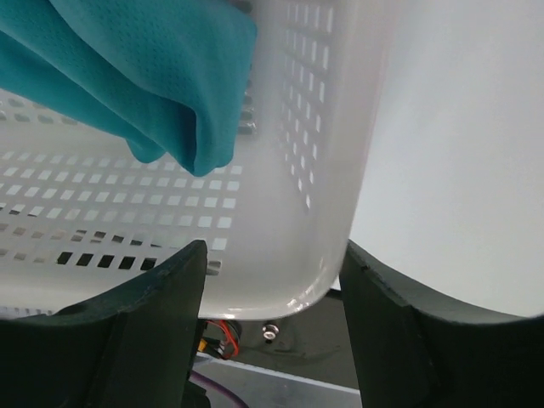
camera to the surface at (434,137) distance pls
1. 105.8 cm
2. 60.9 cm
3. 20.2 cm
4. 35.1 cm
3.
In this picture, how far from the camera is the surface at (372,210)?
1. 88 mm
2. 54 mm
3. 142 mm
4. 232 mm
4.
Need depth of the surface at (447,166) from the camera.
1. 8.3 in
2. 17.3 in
1.
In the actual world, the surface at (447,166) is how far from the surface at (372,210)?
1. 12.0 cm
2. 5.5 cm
2.
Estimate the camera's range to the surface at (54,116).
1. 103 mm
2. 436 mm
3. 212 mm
3.
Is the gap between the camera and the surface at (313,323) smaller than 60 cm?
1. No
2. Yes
2.
